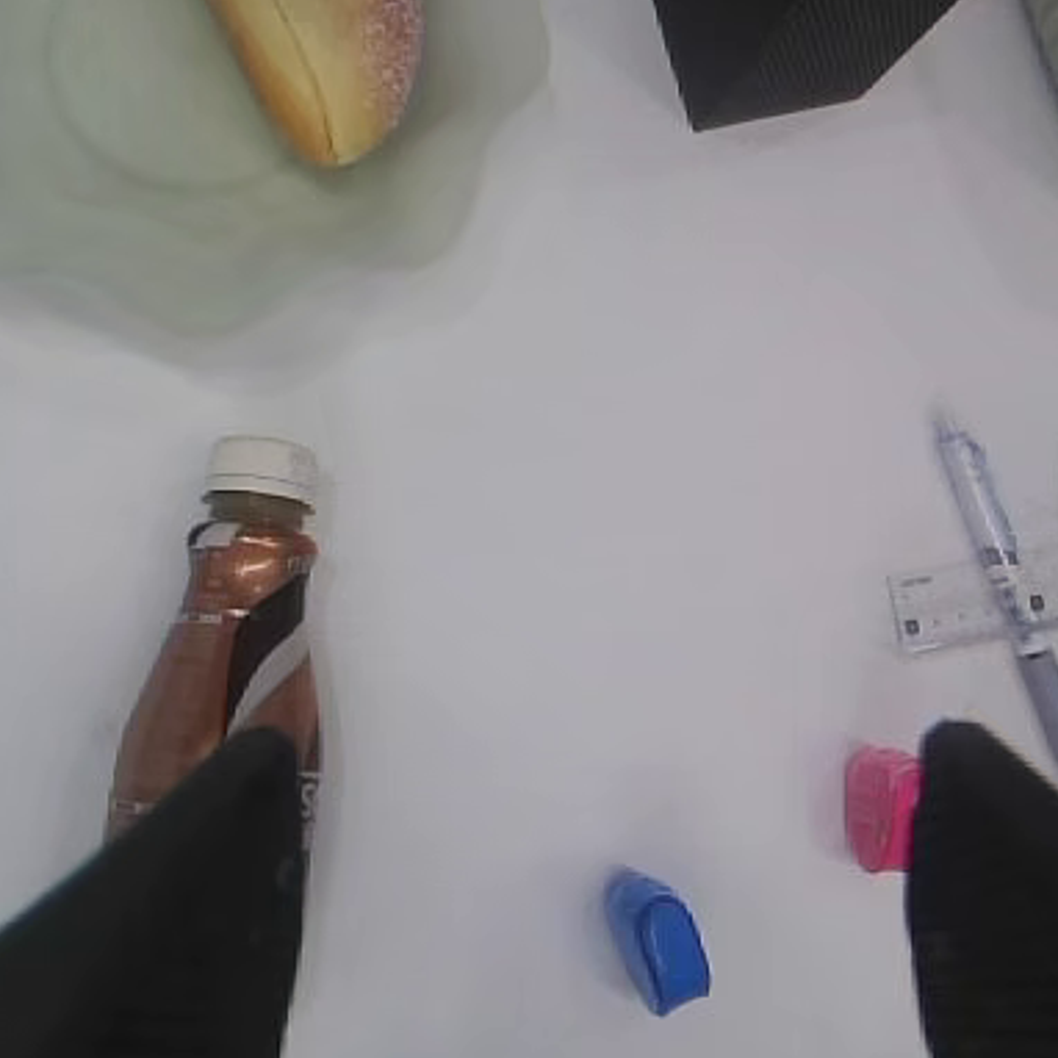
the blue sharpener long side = 4.6cm.
